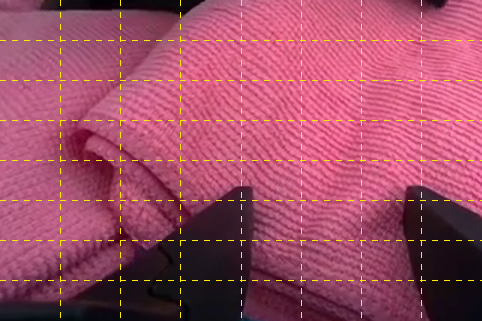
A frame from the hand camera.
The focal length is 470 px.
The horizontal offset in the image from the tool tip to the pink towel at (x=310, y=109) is 0.6cm to the left.
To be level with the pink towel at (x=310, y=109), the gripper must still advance 1.4cm.
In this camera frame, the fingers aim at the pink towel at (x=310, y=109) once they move up.
